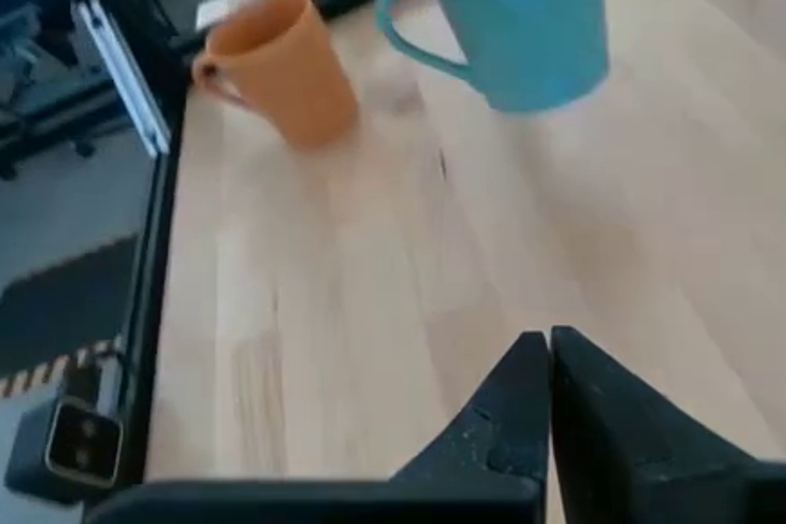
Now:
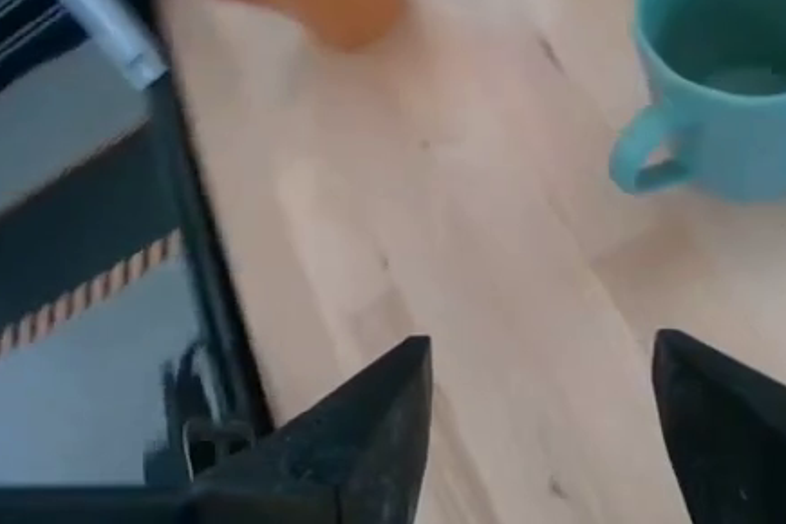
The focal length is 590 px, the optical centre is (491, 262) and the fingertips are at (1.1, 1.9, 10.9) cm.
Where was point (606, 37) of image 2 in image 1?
[486, 161]
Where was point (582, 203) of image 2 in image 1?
[433, 278]
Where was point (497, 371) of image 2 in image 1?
[330, 400]
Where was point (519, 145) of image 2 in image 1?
[400, 231]
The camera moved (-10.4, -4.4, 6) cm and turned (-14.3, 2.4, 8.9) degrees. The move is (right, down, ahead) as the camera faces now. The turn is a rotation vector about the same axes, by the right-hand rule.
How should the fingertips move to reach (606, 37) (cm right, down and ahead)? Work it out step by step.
In image 1: (486, 161)
Lens distortion: small
Without the rotation = (486, 161) rotated by (14.3, -2.4, -8.9) degrees = (431, 4)
Shift in x = 431 - 606 = -175 px
Pixels from centre = 431 - 491 = -60 px
Depth = (focal length * move right - pixels from centre * move ahead) / shift = (590 * (-10.4) - (-60) * 6) / (-175) = (-6136 - (-360)) / (-175) = -5776 / (-175) = 33.0 cm
Right of the camera = (x - centre x) * depth / focal length = (606 - 491) * 33.0 / 590 = 6.4 cm
Down from the camera = (y - centre y) * depth / focal length = (37 - 262) * 33.0 / 590 = -12.6 cm
Offset = (right, down, depth) - fingertips = (6.4, -12.6, 33.0) - (1.1, 1.9, 10.9) = (5.3, -14.5, 22.1) cm
Between the fingers? no
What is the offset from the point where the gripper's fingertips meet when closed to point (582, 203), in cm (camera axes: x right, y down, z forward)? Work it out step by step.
In image 1: (433, 278)
Lens distortion: small
Without the rotation = (433, 278) rotated by (14.3, -2.4, -8.9) degrees = (398, 140)
Shift in x = 398 - 582 = -184 px
Pixels from centre = 398 - 491 = -93 px
Depth = (focal length * move right - pixels from centre * move ahead) / shift = (590 * (-10.4) - (-93) * 6) / (-184) = (-6136 - (-558)) / (-184) = -5578 / (-184) = 30.3 cm
Right of the camera = (x - centre x) * depth / focal length = (582 - 491) * 30.3 / 590 = 4.7 cm
Down from the camera = (y - centre y) * depth / focal length = (203 - 262) * 30.3 / 590 = -3.0 cm
Offset = (right, down, depth) - fingertips = (4.7, -3.0, 30.3) - (1.1, 1.9, 10.9) = (3.6, -4.9, 19.4) cm
Between the fingers? no
